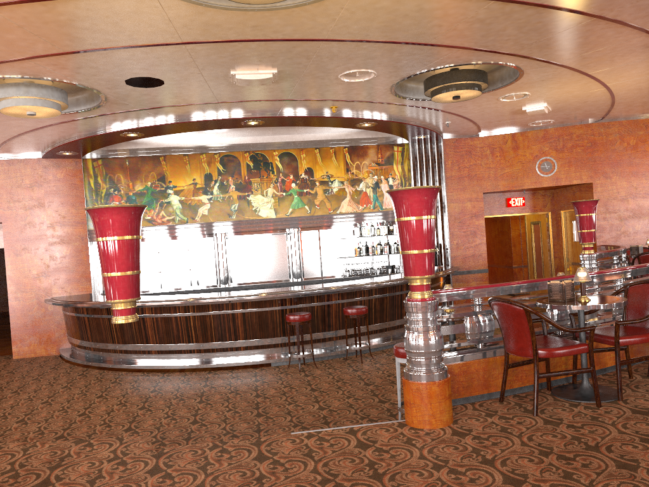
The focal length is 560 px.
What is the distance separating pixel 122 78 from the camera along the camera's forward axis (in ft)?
19.9

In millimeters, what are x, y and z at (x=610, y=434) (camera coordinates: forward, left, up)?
(3444, -1750, -1123)

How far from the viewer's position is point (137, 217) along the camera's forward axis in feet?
11.9

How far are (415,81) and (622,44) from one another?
8.46ft

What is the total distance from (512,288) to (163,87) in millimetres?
4471

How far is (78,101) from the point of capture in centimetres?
721

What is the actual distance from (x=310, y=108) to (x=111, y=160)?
180 inches

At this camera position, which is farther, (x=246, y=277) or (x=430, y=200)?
(x=246, y=277)

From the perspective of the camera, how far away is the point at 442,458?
3268 millimetres

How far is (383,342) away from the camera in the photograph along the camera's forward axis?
8623mm

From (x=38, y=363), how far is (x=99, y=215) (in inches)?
279

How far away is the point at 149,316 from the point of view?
321 inches

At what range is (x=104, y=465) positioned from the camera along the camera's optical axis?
353 centimetres

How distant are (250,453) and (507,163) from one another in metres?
9.01

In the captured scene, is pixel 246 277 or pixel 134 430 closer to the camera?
pixel 134 430

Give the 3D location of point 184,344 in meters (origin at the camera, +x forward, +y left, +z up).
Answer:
(8.08, 2.02, -1.33)

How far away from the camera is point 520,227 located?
45.8 ft

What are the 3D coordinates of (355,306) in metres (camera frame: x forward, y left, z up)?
(7.94, -0.44, -0.78)

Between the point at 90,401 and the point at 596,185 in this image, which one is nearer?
the point at 90,401

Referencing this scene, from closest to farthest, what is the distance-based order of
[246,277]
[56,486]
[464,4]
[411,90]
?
1. [56,486]
2. [464,4]
3. [411,90]
4. [246,277]

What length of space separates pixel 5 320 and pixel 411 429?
56.7 feet

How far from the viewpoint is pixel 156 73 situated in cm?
595

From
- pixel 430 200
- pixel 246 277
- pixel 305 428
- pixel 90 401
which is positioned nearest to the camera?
pixel 430 200
